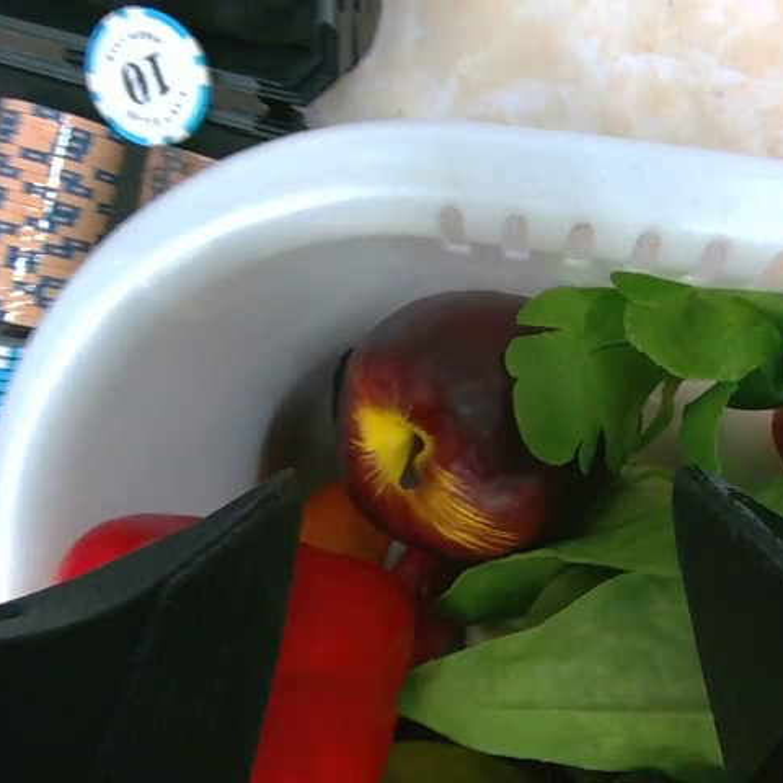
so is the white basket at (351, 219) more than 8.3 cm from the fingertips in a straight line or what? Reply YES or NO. NO
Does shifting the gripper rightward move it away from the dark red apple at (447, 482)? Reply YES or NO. YES
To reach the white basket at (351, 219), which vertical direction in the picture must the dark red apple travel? up
